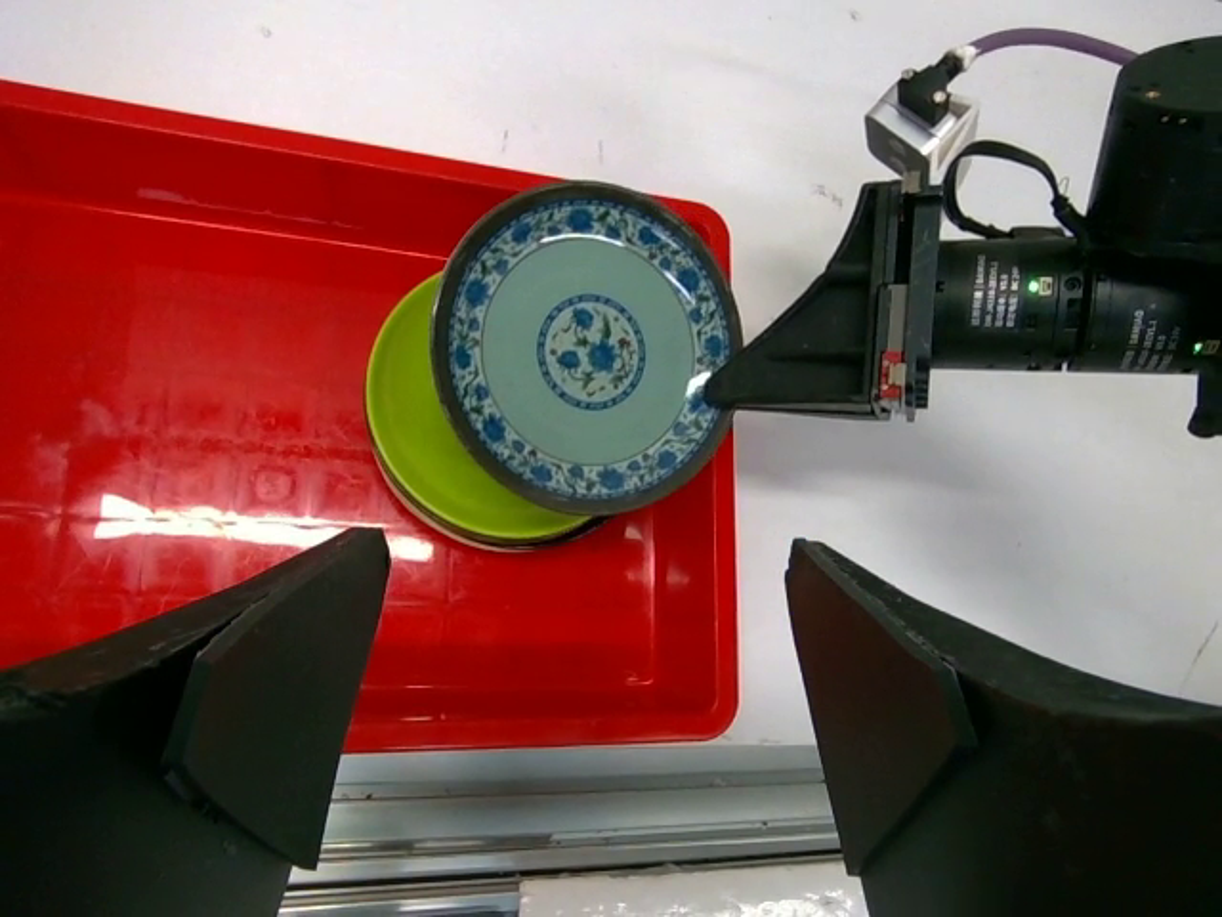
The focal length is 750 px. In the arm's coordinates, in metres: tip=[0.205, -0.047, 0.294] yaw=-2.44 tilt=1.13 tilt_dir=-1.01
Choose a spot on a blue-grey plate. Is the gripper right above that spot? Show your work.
Blue-grey plate: at (587, 316)
Spot straight below the gripper: (449, 602)
Offset right in the image ~ 0.046 m
Offset up in the image ~ 0.131 m
Image right, in the arm's axes = (cos(yaw), sin(yaw)) = (cos(-2.44), sin(-2.44)) = (-0.764, -0.645)
Image up, in the arm's axes = (-sin(yaw), cos(yaw)) = (0.645, -0.764)
Move = offset right * image right + offset up * image up = 0.046 * (-0.764, -0.645) + 0.131 * (0.645, -0.764) = (0.049, -0.130) m
New position = tip + move = (0.205, -0.047) + (0.049, -0.130) = (0.254, -0.177) m
Distance to move = sqrt(0.049**2 + (-0.130)**2) = 0.139 m
Lined up (within 0.02 m)? 0.139 >= 0.02, so no
